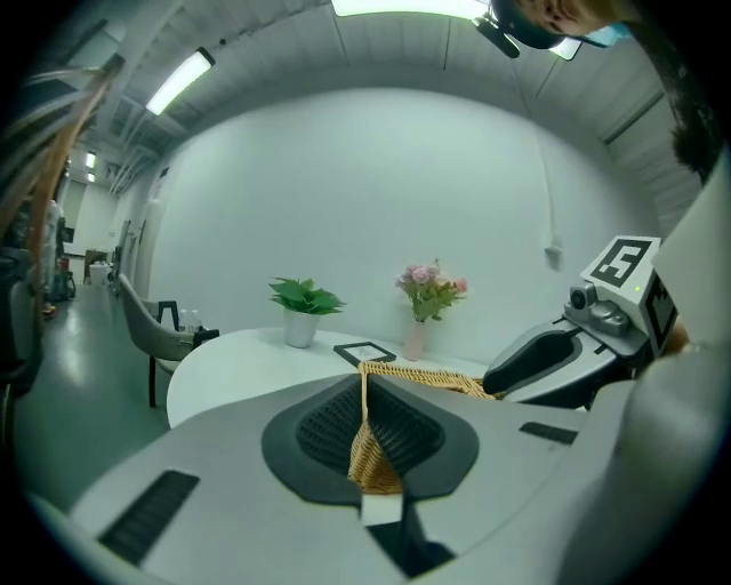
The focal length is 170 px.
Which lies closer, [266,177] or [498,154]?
[498,154]

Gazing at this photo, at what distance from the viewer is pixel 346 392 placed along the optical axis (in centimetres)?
8.3

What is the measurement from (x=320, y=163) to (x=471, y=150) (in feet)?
2.448

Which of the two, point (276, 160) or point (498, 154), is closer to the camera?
point (498, 154)

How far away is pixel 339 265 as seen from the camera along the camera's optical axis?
2.334ft

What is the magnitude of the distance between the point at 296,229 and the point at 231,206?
575mm

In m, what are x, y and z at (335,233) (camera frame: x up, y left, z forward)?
(0.245, 0.129, 0.720)

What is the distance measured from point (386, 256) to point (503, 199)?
0.595 meters

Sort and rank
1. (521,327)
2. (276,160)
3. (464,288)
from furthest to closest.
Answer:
1. (276,160)
2. (521,327)
3. (464,288)

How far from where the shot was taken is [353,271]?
0.700 m

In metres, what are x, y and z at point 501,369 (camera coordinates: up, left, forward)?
(-0.074, -0.127, 0.127)

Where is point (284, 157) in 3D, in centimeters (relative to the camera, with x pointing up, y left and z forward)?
(76.6, 46.0, 79.6)

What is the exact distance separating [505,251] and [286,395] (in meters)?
0.837

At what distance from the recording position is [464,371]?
503 mm

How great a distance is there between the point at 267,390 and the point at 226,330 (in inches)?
34.67

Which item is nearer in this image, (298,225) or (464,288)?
(464,288)

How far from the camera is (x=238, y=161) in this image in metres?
0.879

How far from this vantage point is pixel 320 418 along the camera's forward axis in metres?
0.062

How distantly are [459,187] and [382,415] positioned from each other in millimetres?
845

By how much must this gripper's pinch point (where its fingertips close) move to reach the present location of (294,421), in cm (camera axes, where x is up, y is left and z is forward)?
(0.7, 3.3, -5.9)

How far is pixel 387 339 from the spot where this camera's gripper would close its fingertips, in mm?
584

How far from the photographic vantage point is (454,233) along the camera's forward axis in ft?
2.072

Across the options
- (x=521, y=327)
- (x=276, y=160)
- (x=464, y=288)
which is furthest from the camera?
(x=276, y=160)

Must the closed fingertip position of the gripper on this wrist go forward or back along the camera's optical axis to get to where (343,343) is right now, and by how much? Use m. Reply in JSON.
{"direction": "forward", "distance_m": 0.431}

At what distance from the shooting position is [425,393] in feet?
0.240

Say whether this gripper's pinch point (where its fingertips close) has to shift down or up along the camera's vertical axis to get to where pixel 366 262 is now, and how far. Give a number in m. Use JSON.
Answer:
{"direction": "up", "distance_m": 0.167}

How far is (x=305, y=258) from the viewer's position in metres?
0.743
